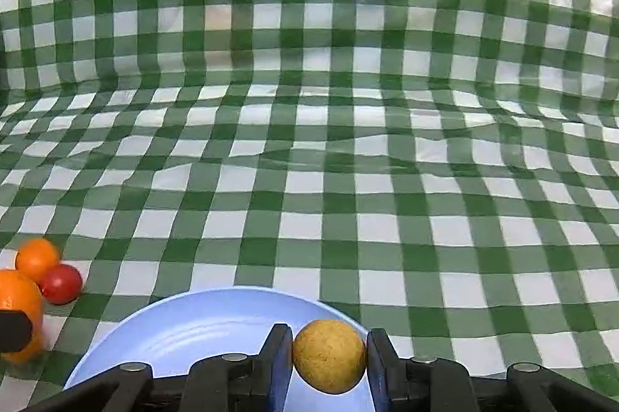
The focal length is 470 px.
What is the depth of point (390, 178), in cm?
41.4
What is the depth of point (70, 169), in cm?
41.4
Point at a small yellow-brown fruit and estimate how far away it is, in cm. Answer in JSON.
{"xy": [328, 356], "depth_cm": 12.6}
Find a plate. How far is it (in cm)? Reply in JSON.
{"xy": [186, 334], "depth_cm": 27.8}
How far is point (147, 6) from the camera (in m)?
0.49
